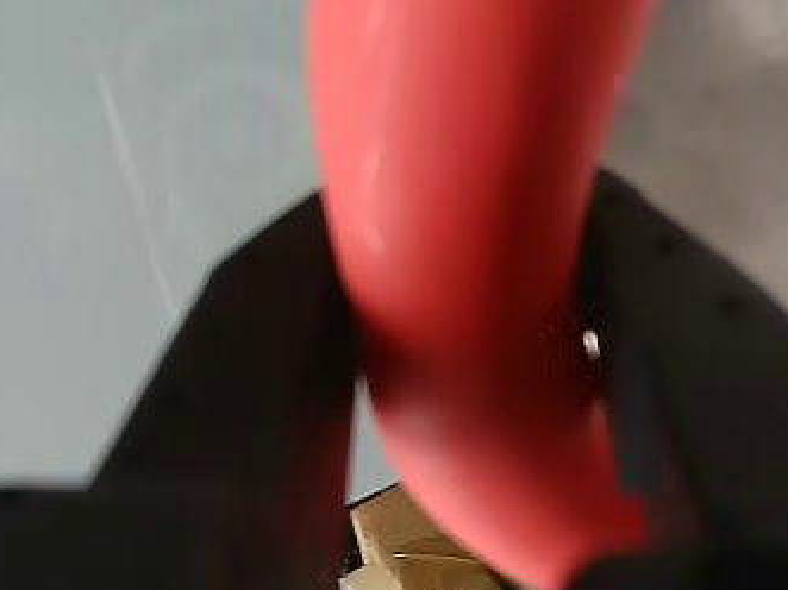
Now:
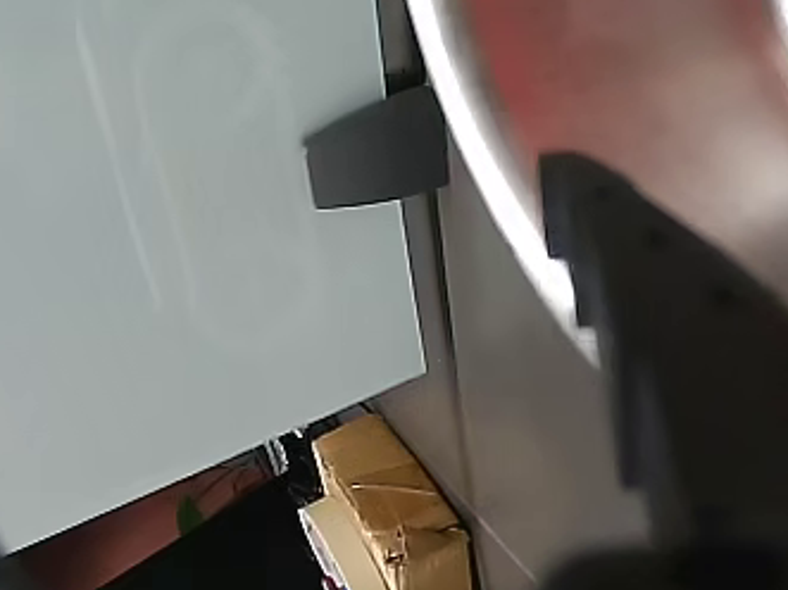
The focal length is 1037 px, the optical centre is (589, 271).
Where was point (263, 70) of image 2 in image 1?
[308, 148]
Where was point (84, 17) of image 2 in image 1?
[124, 95]
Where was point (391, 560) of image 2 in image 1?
out of view
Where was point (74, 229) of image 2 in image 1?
[117, 310]
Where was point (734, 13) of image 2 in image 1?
out of view
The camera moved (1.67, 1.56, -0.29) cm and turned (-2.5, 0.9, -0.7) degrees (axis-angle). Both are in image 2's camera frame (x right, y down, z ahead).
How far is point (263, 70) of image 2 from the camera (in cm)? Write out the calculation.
In image 1: (308, 148)
Lens distortion: too large to triangulate
Estimated depth ≈ 43.6 cm
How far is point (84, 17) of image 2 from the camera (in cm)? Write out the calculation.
In image 1: (124, 95)
Lens distortion: too large to triangulate
Estimated depth ≈ 37.4 cm
